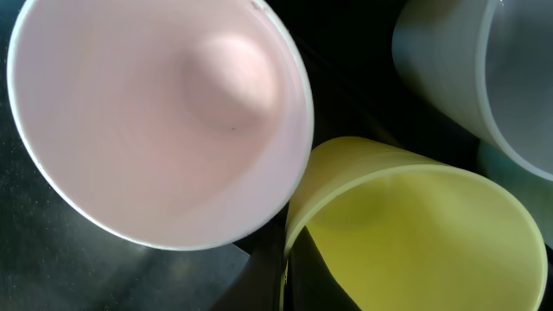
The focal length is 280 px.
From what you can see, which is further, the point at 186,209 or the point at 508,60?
the point at 508,60

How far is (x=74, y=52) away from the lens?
84 mm

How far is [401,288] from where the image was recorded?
0.13 m

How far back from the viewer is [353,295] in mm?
126

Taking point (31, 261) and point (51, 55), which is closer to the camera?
point (51, 55)

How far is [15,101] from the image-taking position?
0.07m

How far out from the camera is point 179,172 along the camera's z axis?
11.2 cm

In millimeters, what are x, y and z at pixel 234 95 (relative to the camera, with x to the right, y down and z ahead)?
(-18, -31, 142)

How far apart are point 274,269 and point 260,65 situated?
0.10m

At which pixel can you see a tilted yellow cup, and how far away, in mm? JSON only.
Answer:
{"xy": [415, 233], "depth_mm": 138}

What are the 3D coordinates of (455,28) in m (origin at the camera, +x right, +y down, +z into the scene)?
(0.051, -0.035, 0.076)

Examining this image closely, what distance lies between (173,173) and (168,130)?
0.03 metres

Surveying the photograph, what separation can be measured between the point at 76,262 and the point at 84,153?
15.0cm

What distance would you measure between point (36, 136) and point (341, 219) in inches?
5.71

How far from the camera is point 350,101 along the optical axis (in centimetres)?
15.2

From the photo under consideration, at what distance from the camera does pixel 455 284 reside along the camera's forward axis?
11.3 centimetres

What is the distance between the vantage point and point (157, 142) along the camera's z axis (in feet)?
0.38

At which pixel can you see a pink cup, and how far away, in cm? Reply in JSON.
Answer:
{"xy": [156, 122], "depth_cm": 12.2}

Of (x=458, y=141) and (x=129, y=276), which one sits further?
(x=129, y=276)
